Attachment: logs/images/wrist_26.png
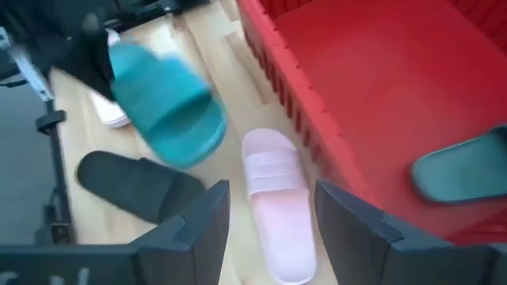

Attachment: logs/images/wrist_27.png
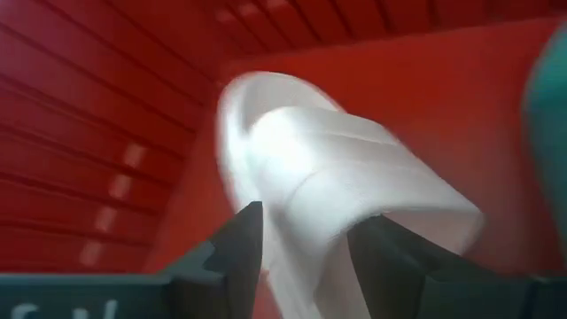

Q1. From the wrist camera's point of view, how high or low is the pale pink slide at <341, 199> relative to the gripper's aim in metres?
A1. 0.008 m up

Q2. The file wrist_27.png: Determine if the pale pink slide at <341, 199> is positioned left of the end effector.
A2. No

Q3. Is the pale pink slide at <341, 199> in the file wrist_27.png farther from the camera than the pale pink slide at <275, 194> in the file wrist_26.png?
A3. No

